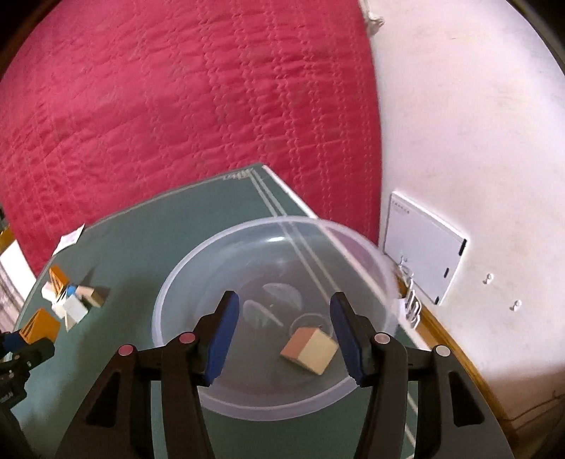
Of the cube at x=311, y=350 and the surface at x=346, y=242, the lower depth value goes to the cube at x=311, y=350.
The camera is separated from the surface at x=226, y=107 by 54.4 centimeters.
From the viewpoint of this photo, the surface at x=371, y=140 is 73.7 centimeters away.
